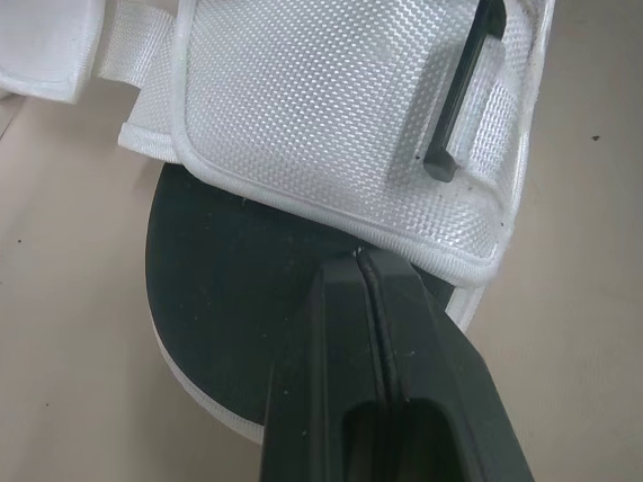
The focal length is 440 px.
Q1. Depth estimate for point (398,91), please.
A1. 9.3 cm

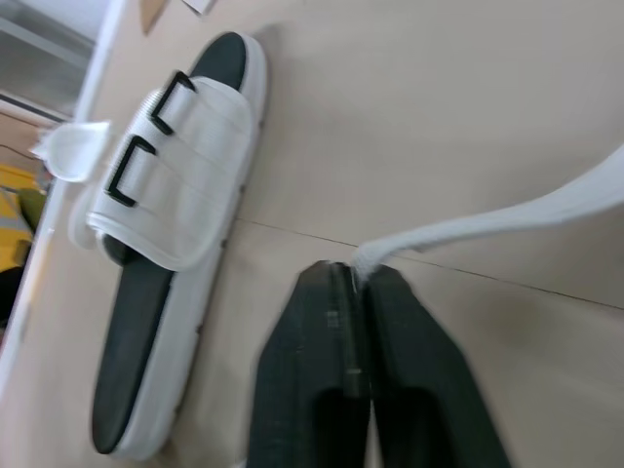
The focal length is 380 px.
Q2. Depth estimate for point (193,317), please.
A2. 20.4 cm

